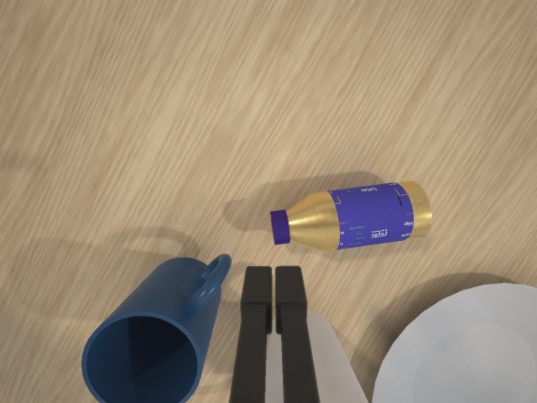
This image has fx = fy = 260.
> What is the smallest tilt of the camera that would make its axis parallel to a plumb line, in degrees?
8°
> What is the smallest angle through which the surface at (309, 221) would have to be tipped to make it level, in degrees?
33°
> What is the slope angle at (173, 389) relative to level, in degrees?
90°
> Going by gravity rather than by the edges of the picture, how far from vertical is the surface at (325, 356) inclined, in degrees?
0°
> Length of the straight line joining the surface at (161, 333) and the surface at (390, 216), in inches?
9.0 inches
